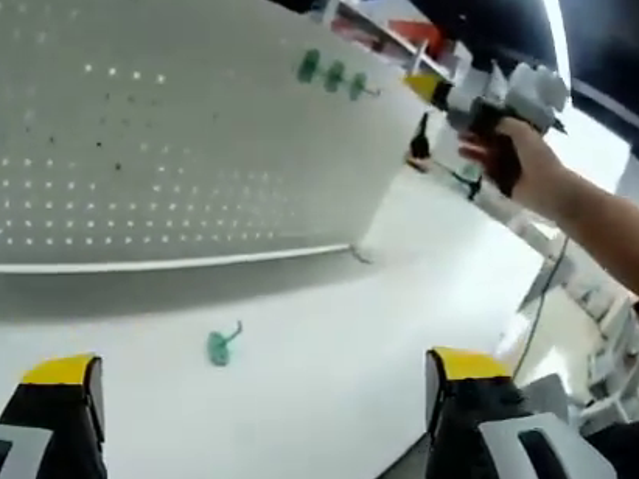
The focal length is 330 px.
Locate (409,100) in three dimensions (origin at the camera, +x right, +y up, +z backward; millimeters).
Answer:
(174, 247, -555)

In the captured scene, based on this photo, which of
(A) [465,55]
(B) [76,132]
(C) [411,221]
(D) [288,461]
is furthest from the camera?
(A) [465,55]

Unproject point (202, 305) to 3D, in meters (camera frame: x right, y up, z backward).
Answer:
(-0.149, -0.089, -0.408)

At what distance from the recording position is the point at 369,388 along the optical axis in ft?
1.342

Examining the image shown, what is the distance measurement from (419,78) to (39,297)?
1.690ft

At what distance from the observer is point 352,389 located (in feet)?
1.300

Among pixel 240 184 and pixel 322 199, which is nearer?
pixel 240 184

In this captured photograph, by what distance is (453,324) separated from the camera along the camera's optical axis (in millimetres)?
630

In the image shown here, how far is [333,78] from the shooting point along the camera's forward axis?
0.414 m

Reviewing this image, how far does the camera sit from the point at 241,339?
390 millimetres

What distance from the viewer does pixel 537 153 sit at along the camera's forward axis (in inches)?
11.08

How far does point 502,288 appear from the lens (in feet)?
3.032

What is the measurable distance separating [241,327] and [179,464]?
0.204 metres

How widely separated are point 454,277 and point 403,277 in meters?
0.215

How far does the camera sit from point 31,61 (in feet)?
0.571

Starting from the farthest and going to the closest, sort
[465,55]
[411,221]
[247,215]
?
[465,55] > [411,221] > [247,215]

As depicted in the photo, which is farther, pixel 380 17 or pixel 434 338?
pixel 380 17

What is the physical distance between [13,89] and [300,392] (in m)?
0.440

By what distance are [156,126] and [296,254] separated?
363 millimetres

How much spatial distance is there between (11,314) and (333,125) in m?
0.495

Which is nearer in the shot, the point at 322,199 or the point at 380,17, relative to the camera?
the point at 322,199

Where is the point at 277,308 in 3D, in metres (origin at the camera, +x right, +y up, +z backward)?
(-0.058, -0.100, -0.469)

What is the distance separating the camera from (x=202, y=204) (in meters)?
0.408
